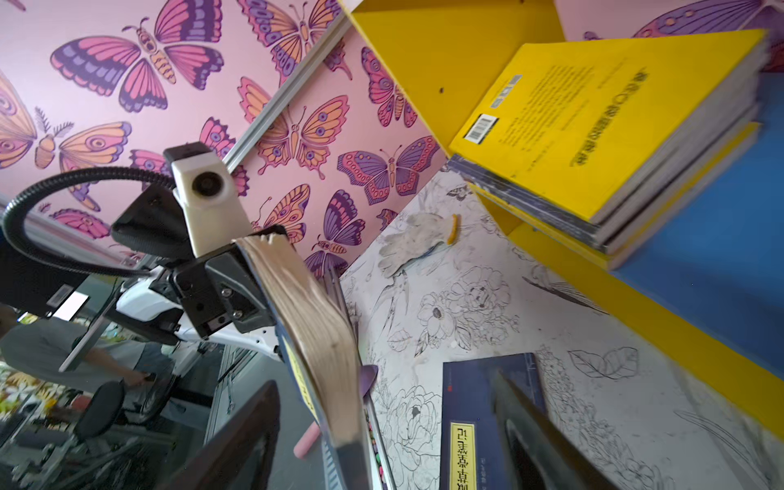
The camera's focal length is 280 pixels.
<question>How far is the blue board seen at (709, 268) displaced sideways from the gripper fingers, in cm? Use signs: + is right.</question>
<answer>+22.6</answer>
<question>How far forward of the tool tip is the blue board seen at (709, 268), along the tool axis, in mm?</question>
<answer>104</answer>
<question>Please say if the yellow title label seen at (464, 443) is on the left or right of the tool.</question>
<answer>right</answer>
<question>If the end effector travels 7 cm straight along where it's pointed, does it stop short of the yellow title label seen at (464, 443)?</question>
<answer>Yes.</answer>
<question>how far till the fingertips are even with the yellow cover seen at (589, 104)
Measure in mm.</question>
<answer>202</answer>
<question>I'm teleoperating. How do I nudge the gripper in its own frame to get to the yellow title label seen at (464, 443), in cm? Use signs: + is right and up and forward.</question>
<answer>+9.9, -28.8, +14.6</answer>
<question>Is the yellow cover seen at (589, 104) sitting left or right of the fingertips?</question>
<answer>right</answer>
